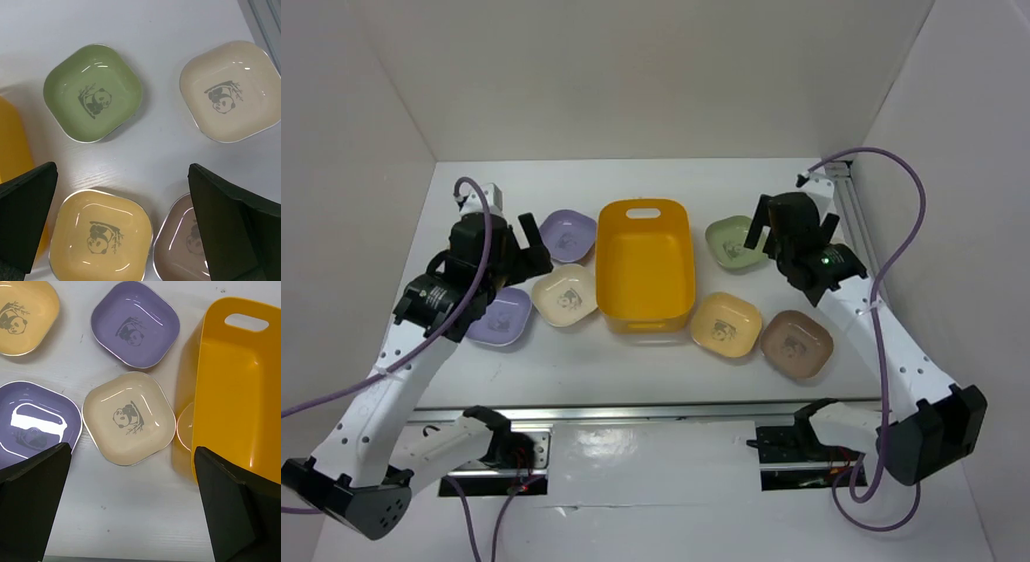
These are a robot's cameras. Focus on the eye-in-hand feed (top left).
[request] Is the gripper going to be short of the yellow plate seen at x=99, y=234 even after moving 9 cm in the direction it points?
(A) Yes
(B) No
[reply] (B) No
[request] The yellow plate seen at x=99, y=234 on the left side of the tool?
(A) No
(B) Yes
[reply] (B) Yes
